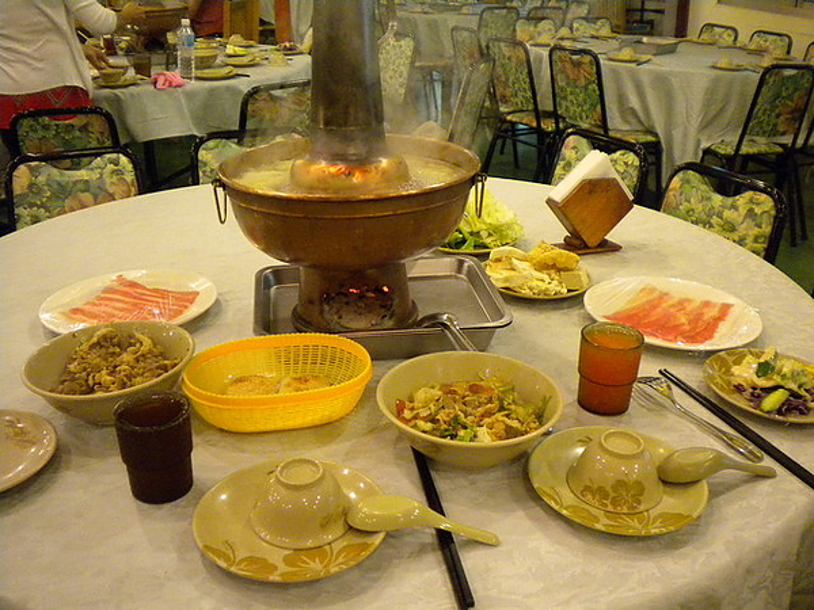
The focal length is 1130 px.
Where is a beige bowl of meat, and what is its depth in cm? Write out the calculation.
Position in the image: (474, 404)
Endpoints: (376, 399), (560, 414)
Size in pixels = sqrt((560 - 376)^2 + (414 - 399)^2) = 185 px
Actual size: about 19.2 cm
Distance from the camera = focal length * actual size / size in pixels = 1130 * 19.2 / 185 = 117.3 cm
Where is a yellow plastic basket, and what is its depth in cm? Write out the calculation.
Position in the image: (278, 362)
Endpoints: (183, 389), (372, 372)
Size in pixels = sqrt((372 - 183)^2 + (389 - 372)^2) = 190 px
Actual size: about 20.8 cm
Distance from the camera = focal length * actual size / size in pixels = 1130 * 20.8 / 190 = 123.7 cm
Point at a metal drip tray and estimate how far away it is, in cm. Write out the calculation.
Position in the image: (428, 294)
Endpoints: (257, 305), (504, 305)
Size in pixels = 504 - 257 = 247 px
Actual size: about 32.6 cm
Distance from the camera = focal length * actual size / size in pixels = 1130 * 32.6 / 247 = 149.1 cm
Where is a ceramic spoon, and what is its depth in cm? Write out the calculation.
Position in the image: (407, 518)
Endpoints: (350, 509), (499, 540)
Size in pixels = sqrt((499 - 350)^2 + (540 - 509)^2) = 152 px
Actual size: about 13.9 cm
Distance from the camera = focal length * actual size / size in pixels = 1130 * 13.9 / 152 = 103.3 cm
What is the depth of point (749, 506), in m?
1.08
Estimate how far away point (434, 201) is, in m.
1.28
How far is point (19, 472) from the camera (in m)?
1.11
